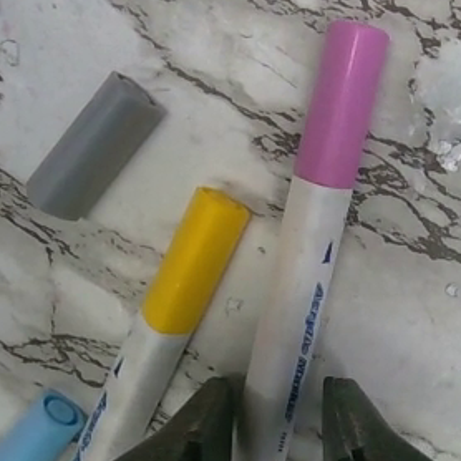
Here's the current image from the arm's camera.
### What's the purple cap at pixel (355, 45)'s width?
0.012 meters

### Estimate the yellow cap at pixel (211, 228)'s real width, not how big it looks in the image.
0.012 meters

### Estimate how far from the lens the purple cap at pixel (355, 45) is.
0.120 meters

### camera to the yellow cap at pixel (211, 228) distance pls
0.133 meters

